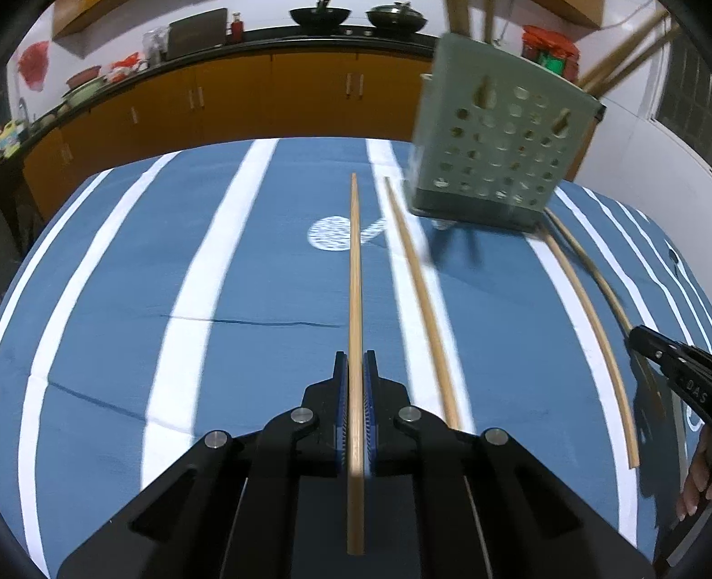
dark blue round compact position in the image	dark blue round compact not visible
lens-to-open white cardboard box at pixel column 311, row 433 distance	not found
pixel column 264, row 60 vs the blue striped cloth at pixel column 130, row 313 closest	the blue striped cloth at pixel column 130, row 313
